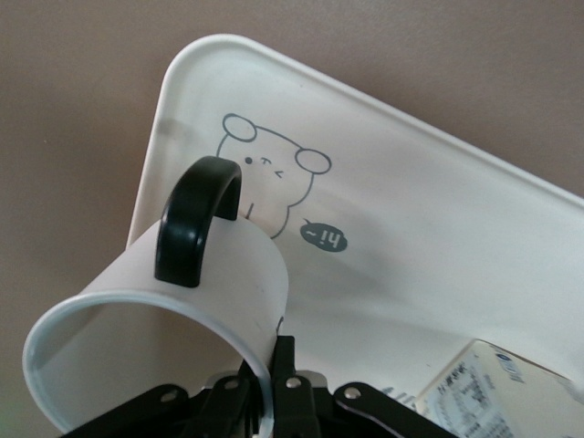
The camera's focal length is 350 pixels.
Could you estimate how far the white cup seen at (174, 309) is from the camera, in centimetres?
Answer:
11 cm
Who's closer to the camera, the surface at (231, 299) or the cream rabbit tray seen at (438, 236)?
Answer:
the surface at (231, 299)
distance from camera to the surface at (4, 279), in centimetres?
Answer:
25 cm
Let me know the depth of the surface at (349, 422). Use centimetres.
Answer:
10 cm
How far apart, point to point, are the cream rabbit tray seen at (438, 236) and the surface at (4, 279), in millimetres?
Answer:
291 mm
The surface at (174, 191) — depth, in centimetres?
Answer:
11 cm
